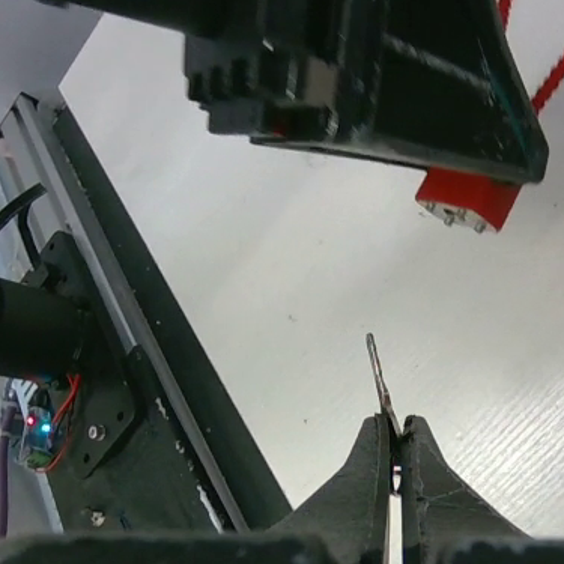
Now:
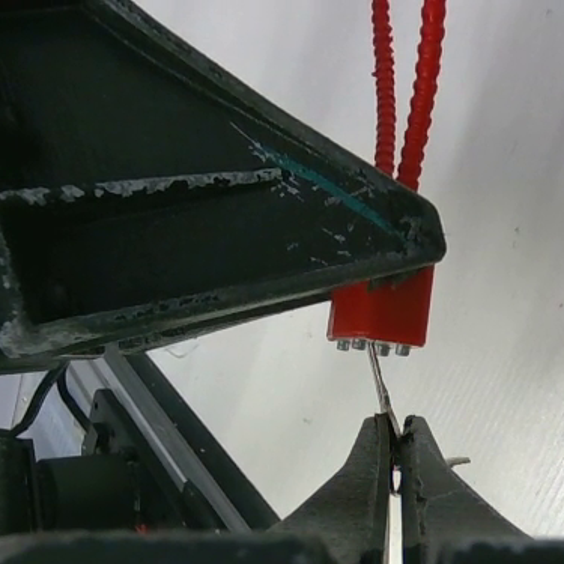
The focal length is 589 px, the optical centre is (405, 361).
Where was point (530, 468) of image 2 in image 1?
[501, 409]
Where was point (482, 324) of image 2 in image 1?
[496, 276]
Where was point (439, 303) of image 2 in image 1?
[462, 247]
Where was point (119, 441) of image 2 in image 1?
[71, 287]
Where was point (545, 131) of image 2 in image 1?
out of view
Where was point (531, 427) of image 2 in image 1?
[514, 375]
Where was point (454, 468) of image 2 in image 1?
[430, 394]
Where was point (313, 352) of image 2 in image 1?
[318, 258]
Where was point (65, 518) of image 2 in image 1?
[1, 341]
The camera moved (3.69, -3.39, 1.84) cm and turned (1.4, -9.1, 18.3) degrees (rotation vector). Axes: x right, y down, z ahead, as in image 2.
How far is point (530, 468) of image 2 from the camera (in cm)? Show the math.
Same point in image 1: (501, 409)
Lens distortion: small
Without the rotation = (501, 409) rotated by (-1.4, 9.1, -18.3) degrees = (612, 376)
Disparity in y = 376 - 468 = -92 px
Pixels from centre = 376 - 361 = 15 px
Depth = (focal length · move down - pixels from centre · move ahead) / disparity = (589 · (-3.39) - 15 · 1.84) / (-92) = (-1996.71 - 27.6) / (-92) = -2024.31 / (-92) = 22.0 cm
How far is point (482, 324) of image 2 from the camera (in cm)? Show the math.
Same point in image 1: (496, 276)
Lens distortion: small
Without the rotation = (496, 276) rotated by (-1.4, 9.1, -18.3) degrees = (562, 248)
Disparity in x = 562 - 482 = 80 px
Pixels from centre = 562 - 405 = 157 px
Depth = (focal length · move right - pixels from centre · move ahead) / disparity = (589 · 3.69 - 157 · 1.84) / 80 = (2173.41 - 288.88) / 80 = 1884.53 / 80 = 23.6 cm
